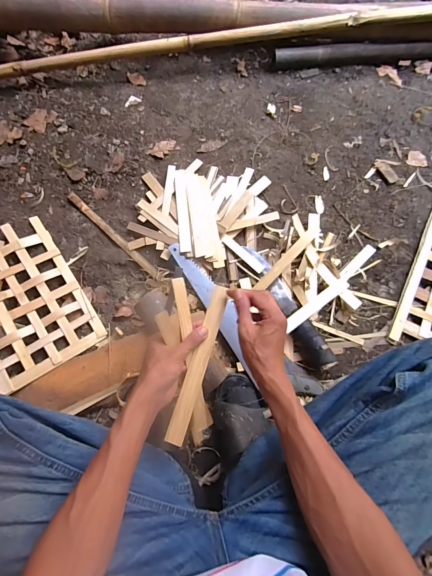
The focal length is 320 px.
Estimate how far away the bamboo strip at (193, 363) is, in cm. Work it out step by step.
Edges: (178, 279), (170, 444)
Real span ≈ 25.5 cm
Apparent span = √((178 − 170)² + (444 − 279)²) = 165 px
Depth = focal length × real span / apparent span = 320 × 25.5 / 165 = 49.5 cm
